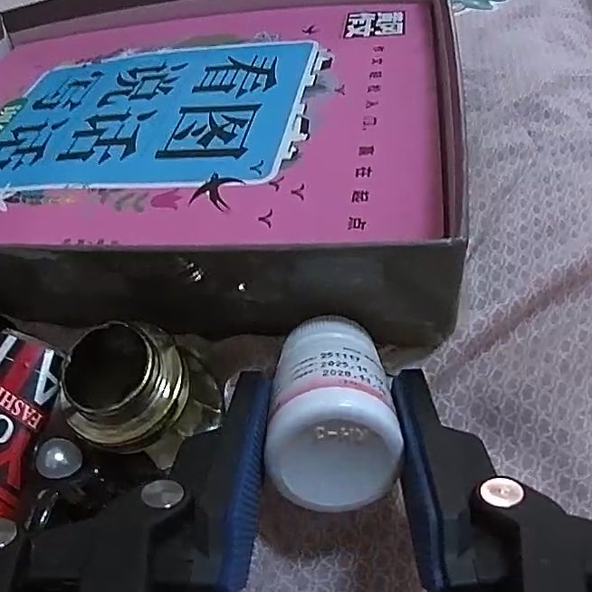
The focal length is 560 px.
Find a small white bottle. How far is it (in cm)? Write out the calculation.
Location: (331, 446)
Edge pixels: (271, 407), (397, 423)
Apparent size = √((397 - 271)² + (423 - 407)²) = 127 px
Real size ≈ 2.4 cm
Depth = focal length × real size / apparent size = 560 × 2.4 / 127 = 10.6 cm
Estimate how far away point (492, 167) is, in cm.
19.3
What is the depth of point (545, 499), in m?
0.073
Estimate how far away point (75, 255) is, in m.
0.137
